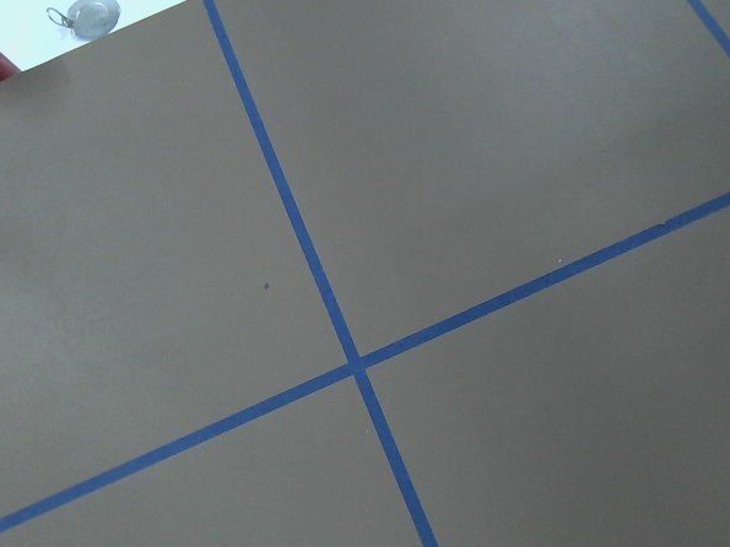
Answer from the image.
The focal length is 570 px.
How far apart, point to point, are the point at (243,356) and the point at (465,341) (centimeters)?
17.8 centimeters
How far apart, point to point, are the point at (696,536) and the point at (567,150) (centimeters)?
30.6 centimeters
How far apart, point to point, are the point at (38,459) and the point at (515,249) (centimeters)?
41.7 centimeters
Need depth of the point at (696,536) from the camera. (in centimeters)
39.1 centimeters
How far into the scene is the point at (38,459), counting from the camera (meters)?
0.458 meters
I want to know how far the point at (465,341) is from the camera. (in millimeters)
444 millimeters
